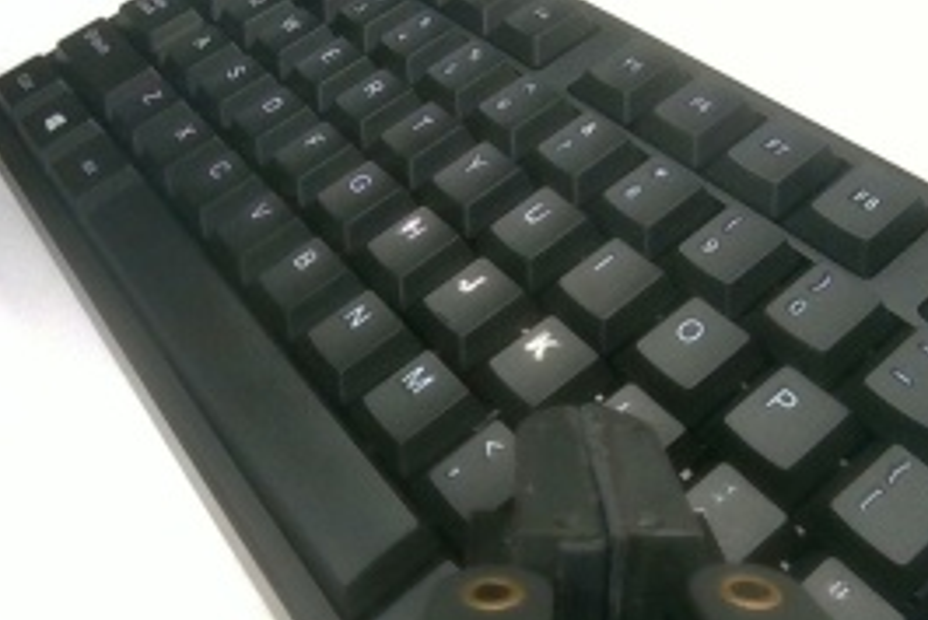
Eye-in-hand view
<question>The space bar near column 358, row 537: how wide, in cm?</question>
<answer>Around 1.6 cm, I'd say.</answer>
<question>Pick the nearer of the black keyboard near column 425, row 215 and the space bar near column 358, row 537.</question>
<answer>The space bar is closer.</answer>
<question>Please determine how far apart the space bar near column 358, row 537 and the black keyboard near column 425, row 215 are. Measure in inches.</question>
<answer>Approximately 2.5 in.</answer>
